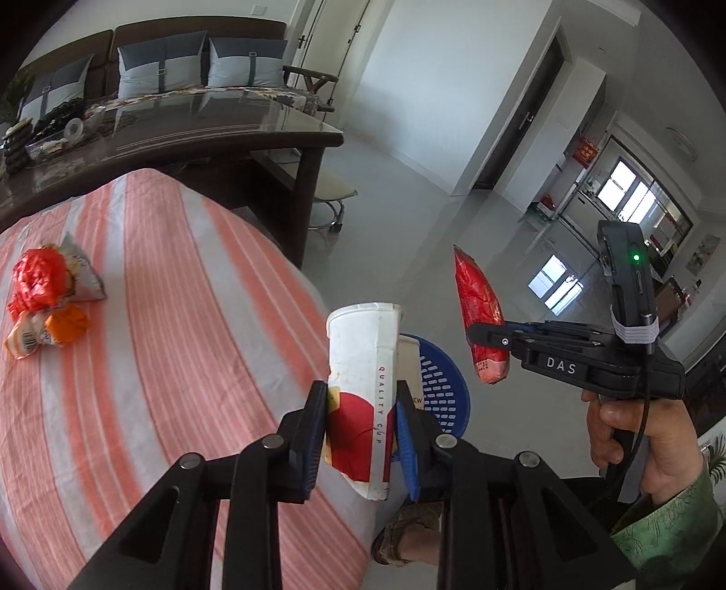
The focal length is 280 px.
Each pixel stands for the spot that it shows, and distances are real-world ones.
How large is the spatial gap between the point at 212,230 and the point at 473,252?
1.538m

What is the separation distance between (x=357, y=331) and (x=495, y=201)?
308.1 centimetres

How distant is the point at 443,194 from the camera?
79.12 inches

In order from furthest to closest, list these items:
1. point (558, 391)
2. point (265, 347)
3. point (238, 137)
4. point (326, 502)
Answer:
point (558, 391)
point (238, 137)
point (265, 347)
point (326, 502)

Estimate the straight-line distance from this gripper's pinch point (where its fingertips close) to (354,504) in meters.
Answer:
0.095

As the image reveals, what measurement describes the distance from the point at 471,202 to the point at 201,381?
2476 mm

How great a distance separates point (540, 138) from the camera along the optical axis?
7.047 ft

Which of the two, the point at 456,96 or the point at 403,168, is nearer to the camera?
the point at 456,96

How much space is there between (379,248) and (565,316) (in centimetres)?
138.8

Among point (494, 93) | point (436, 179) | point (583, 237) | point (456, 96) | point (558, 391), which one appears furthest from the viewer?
point (583, 237)

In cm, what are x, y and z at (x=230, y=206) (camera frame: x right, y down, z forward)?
(-44.3, -37.1, 84.6)

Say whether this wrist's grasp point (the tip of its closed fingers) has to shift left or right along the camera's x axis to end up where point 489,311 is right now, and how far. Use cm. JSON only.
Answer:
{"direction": "right", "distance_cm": 10.2}

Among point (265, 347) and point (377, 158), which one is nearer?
point (265, 347)

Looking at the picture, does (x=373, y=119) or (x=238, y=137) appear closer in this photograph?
(x=238, y=137)

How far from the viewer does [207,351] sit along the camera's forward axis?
0.187 meters

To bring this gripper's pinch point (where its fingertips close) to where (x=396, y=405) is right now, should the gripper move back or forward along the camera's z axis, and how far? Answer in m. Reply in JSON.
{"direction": "back", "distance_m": 0.030}

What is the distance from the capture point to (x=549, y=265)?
1.987m

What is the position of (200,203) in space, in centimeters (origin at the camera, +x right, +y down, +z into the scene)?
(-20.2, -14.1, 29.5)

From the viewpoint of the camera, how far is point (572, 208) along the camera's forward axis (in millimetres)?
3622

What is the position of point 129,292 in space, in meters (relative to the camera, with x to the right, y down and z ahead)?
(-0.212, -0.019, 0.193)

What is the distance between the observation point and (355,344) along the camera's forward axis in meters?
0.108

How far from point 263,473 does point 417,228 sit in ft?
4.956

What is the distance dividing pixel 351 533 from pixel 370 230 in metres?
1.244

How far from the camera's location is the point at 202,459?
0.210 ft

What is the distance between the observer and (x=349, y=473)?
0.312ft

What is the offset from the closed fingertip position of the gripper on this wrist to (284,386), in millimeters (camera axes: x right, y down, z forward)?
(-52, 17, 59)

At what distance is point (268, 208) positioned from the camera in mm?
831
